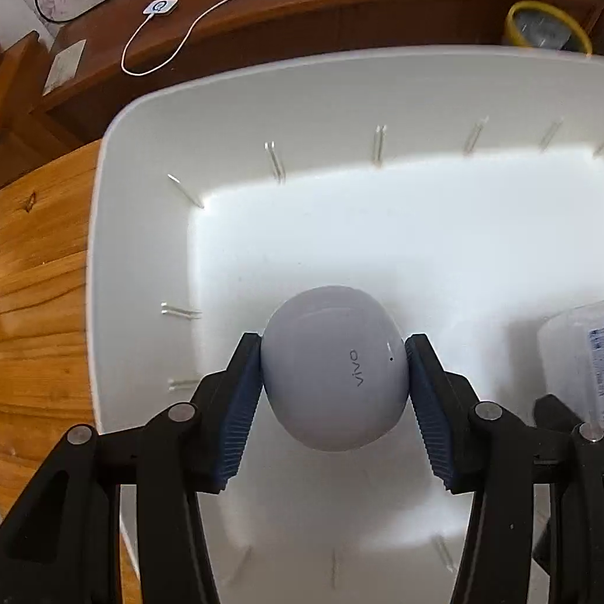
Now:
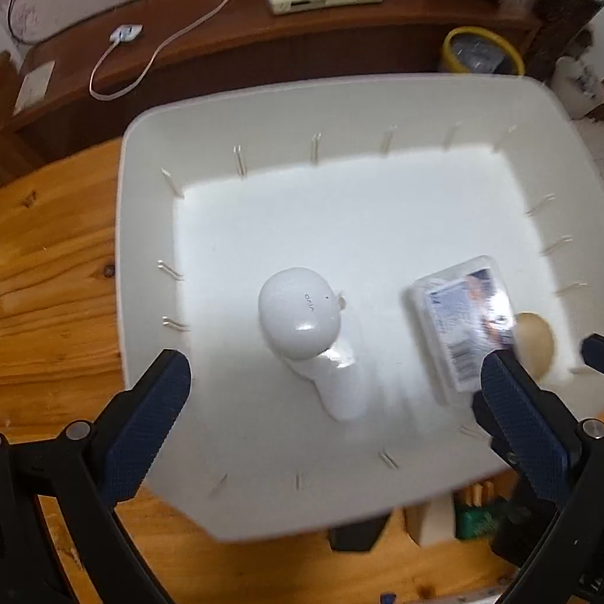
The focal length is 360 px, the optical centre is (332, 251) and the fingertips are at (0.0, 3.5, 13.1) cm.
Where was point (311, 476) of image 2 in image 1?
[349, 556]
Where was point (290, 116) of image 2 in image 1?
[343, 104]
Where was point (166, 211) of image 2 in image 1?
[175, 227]
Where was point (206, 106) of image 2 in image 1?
[225, 85]
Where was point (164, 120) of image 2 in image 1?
[165, 106]
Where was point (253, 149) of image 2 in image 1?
[294, 146]
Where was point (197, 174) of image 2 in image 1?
[221, 178]
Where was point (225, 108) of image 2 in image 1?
[253, 89]
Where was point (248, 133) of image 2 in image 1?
[286, 123]
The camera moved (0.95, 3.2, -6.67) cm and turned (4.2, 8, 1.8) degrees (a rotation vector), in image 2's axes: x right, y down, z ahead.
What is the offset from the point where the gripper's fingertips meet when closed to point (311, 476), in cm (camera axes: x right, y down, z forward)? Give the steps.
Match in image 1: (349, 556)
Lens distortion: too large to triangulate
Depth ~ 19.4 cm
Right of the camera ~ -1.3 cm
Down from the camera ~ 14.1 cm
From the fingertips = (right, down, depth) - fingertips = (-1.3, 14.1, 19.4) - (0.0, 3.5, 13.1) = (-1.3, 10.6, 6.3) cm
Between the fingers? no
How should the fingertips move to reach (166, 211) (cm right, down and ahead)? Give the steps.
Match in image 1: (175, 227)
Lens distortion: too large to triangulate
Depth ~ 23.7 cm
Right of the camera ~ -11.9 cm
Down from the camera ~ -2.8 cm
From the fingertips = (right, down, depth) - fingertips = (-11.9, -2.8, 23.7) - (0.0, 3.5, 13.1) = (-11.9, -6.3, 10.6) cm
Between the fingers? no
